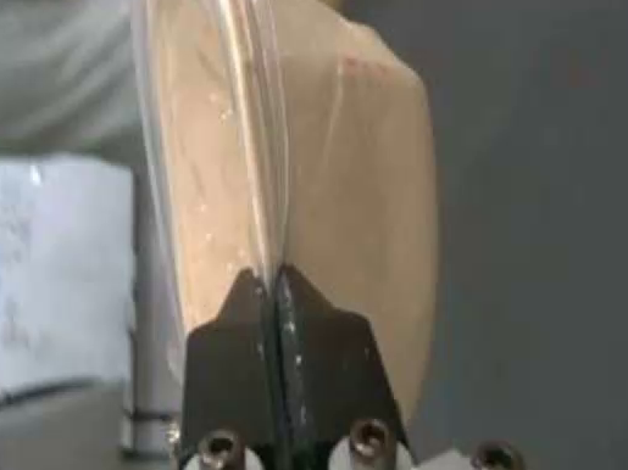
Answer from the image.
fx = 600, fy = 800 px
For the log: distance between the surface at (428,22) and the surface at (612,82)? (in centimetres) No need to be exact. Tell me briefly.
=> 21 centimetres
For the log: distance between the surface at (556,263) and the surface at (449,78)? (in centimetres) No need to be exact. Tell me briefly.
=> 17 centimetres
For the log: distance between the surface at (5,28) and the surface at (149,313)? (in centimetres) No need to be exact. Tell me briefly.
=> 195 centimetres
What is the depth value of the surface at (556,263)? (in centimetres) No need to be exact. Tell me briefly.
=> 39 centimetres.
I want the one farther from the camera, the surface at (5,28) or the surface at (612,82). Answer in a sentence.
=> It's the surface at (5,28).
